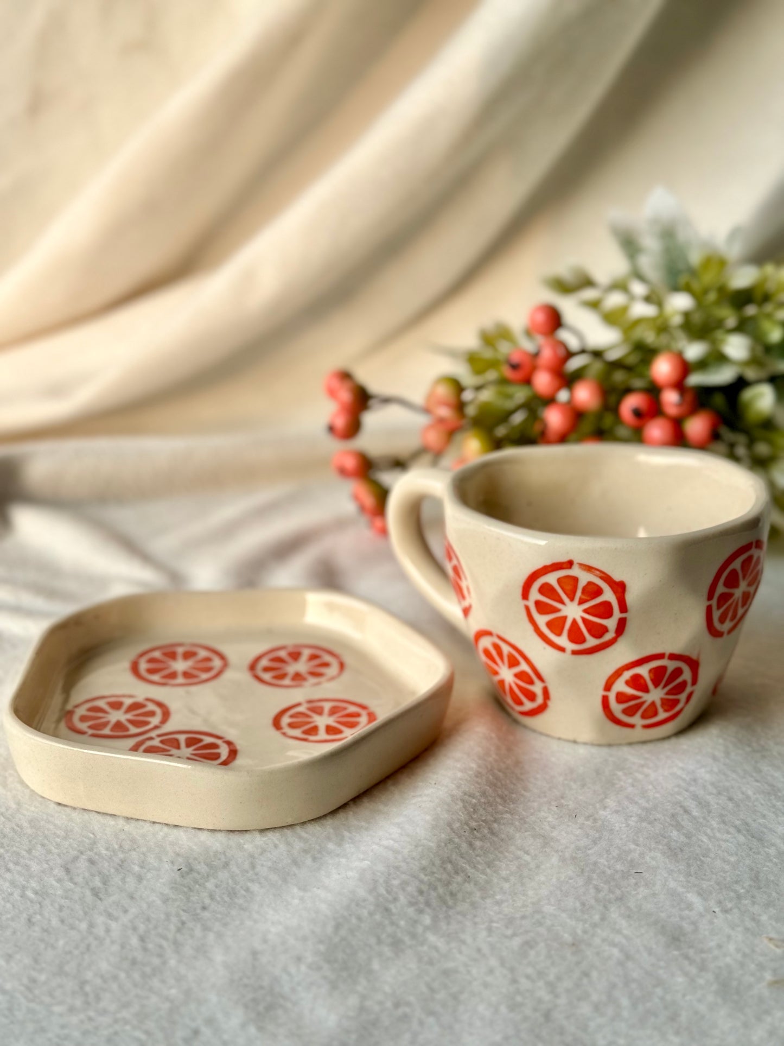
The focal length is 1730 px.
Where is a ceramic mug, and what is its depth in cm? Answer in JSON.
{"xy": [592, 578], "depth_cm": 48.9}
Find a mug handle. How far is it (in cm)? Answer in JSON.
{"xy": [416, 542], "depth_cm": 57.8}
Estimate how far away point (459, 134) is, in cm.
79.5
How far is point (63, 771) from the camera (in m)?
0.484
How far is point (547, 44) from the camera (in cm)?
78.7
